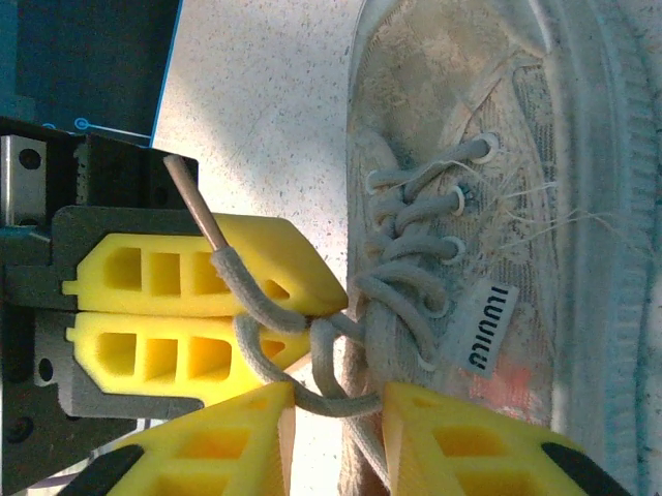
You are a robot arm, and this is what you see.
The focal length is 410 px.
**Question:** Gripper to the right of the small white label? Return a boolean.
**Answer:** False

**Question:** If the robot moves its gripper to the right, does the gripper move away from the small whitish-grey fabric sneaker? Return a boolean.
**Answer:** False

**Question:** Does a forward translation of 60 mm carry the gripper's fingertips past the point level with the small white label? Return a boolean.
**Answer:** True

